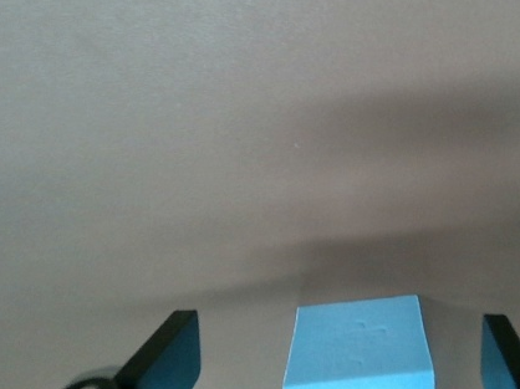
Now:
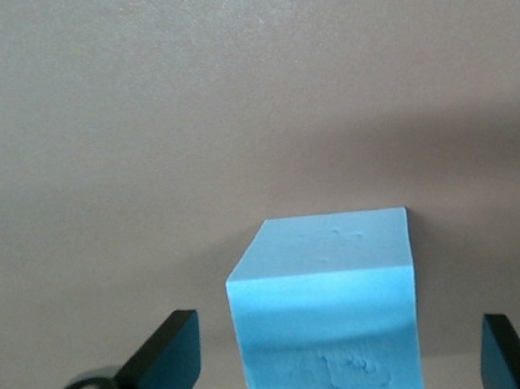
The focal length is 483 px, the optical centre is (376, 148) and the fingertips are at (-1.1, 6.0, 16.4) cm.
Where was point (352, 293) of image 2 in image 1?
out of view
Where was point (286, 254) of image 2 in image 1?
[325, 352]
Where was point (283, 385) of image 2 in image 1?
out of view
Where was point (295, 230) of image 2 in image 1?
[327, 322]
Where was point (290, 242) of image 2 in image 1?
[326, 338]
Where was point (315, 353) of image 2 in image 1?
out of view
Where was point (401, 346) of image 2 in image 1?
out of view
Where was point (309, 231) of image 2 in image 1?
[339, 324]
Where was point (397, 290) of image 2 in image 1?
out of view
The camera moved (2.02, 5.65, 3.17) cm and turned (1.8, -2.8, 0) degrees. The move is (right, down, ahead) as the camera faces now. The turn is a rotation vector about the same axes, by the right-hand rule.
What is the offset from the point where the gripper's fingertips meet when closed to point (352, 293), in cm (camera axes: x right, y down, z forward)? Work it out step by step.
Match in image 1: out of view, so can't triangulate
Estimated depth ≈ 15.3 cm
Right of the camera = (x − centre x) × depth ÷ focal length = (352 − 376) × 15.3 ÷ 483 = -0.8 cm
Down from the camera = (y − centre y) × depth ÷ focal length = (293 − 148) × 15.3 ÷ 483 = 4.6 cm
Offset = (right, down, depth) − fingertips = (-0.8, 4.6, 15.3) − (-1.1, 6.0, 16.4) = (0.3, -1.4, -1.1) cm
If I closed now, would that point be between the fingertips? maybe
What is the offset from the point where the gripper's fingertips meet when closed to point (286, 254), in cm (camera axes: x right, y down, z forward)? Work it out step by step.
Match in image 1: (325, 352)
Lens distortion: small
Corrected for the turn = (325, 352) rotated by (-1.8, 2.8, 0) degrees = (348, 369)
Disparity in y = 369 − 254 = 115 px
Pixels from centre = 369 − 148 = 221 px
Depth = (focal length × move down − pixels from centre × move ahead) ÷ disparity = (483 × 5.65 − 221 × 3.17) ÷ 115 = (2728.95 − 700.57) ÷ 115 = 2028.38 ÷ 115 = 17.6 cm
Right of the camera = (x − centre x) × depth ÷ focal length = (286 − 376) × 17.6 ÷ 483 = -3.3 cm
Down from the camera = (y − centre y) × depth ÷ focal length = (254 − 148) × 17.6 ÷ 483 = 3.9 cm
Offset = (right, down, depth) − fingertips = (-3.3, 3.9, 17.6) − (-1.1, 6.0, 16.4) = (-2.2, -2.1, 1.2) cm
If I closed now, would that point be between the fingertips? no
